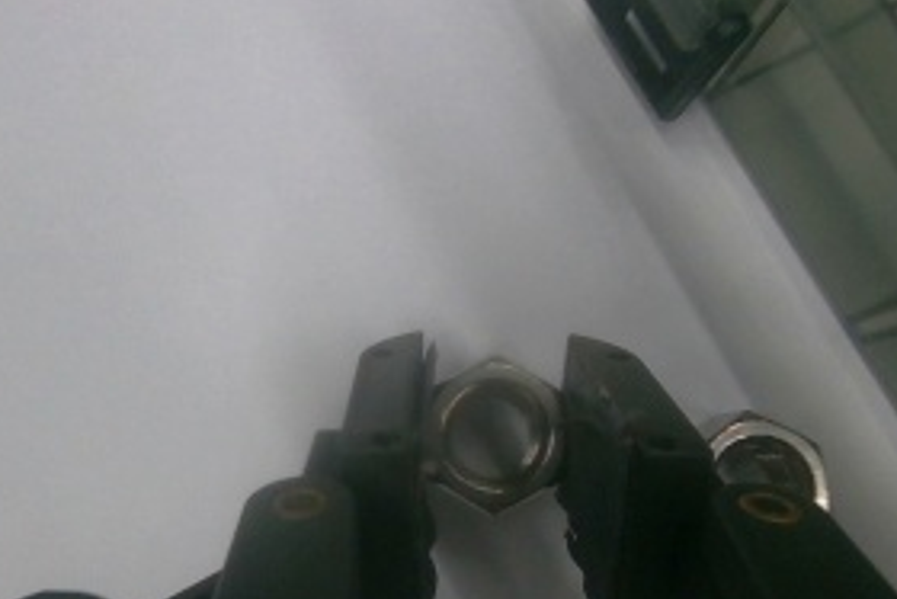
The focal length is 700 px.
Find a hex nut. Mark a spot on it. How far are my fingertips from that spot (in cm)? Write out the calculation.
Where the fingertips would meet: pixel (480, 398), depth ≈ 11.2 cm
Hex nut: pixel (491, 434), depth ≈ 10.0 cm
Forward = object depth - fingertip depth = 10.0 - 11.2 = -1.2 cm
Right of the fingertips ≈ 0.1 cm
Down from the fingertips ≈ 0.4 cm
Straight-line distance = sqrt(forward^2 + right^2 + down^2) = sqrt((-1.2)^2 + 0.1^2 + 0.4^2) = 1.3 cm
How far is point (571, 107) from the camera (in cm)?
12.3
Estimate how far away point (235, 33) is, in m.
0.126
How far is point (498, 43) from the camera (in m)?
0.125
